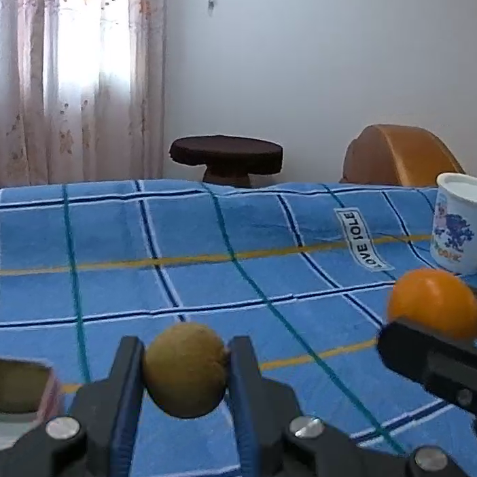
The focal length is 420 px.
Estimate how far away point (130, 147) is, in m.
2.188
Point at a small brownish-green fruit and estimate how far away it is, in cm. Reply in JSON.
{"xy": [185, 368], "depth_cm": 10.5}
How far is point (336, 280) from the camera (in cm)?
38.1
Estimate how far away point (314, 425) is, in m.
0.077
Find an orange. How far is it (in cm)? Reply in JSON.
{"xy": [433, 305], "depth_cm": 11.7}
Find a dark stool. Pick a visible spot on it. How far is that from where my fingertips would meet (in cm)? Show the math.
Where the fingertips would meet: at (183, 352), depth ≈ 13.1 cm
Dark stool: at (226, 155), depth ≈ 203.8 cm
Ahead = object depth − fingertip depth = 203.8 − 13.1 = 190.7 cm
Right of the fingertips ≈ 20.9 cm
Down from the fingertips ≈ -47.8 cm
Straight-line distance = √(ahead² + right² + down²) = √(190.7² + 20.9² + (-47.8)²) = 197.7 cm
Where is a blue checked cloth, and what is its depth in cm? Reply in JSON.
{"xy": [34, 256], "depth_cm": 38.0}
